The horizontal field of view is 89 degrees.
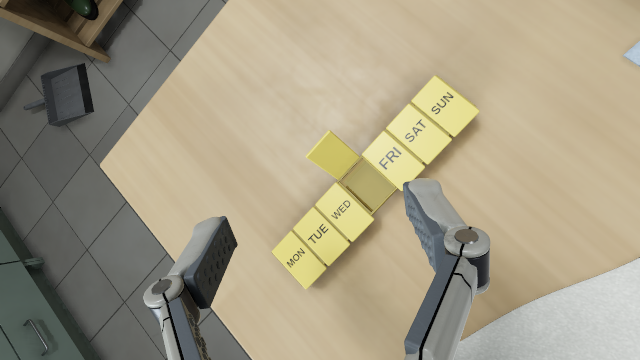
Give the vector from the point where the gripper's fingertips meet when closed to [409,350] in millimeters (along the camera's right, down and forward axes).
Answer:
(21, 18, -60)

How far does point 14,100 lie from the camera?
5.330ft

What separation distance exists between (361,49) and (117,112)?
1519 mm

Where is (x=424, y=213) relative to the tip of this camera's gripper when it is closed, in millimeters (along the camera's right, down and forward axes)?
(36, -7, -22)

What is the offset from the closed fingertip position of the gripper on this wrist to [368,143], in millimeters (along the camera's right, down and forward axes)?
(41, -47, 134)

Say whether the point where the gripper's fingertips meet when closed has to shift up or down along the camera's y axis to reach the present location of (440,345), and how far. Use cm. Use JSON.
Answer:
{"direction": "down", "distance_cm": 1.7}

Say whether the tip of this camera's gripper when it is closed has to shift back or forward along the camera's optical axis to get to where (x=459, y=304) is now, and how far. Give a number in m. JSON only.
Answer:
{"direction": "back", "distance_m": 0.052}

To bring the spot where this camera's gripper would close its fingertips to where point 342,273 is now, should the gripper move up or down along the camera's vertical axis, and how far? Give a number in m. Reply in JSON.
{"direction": "down", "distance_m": 0.058}

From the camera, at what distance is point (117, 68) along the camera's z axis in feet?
4.788

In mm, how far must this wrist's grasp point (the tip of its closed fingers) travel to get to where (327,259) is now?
123

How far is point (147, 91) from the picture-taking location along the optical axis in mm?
1409

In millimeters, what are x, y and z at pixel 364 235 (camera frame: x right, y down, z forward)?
(35, 44, 260)

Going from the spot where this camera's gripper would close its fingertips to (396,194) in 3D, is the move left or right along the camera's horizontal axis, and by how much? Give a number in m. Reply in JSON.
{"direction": "right", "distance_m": 0.062}

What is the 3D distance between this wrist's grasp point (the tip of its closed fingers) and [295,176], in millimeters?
152

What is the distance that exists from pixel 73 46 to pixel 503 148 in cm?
164.9

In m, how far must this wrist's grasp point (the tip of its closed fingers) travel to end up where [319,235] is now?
0.120

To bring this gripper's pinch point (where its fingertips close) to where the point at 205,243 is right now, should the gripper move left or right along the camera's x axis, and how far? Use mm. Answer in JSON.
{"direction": "left", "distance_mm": 40}

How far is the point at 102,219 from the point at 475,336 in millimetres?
1619

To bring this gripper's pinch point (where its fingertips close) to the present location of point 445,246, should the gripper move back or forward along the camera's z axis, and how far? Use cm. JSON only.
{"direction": "back", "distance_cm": 3.6}

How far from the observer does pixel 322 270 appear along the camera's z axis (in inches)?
9.61
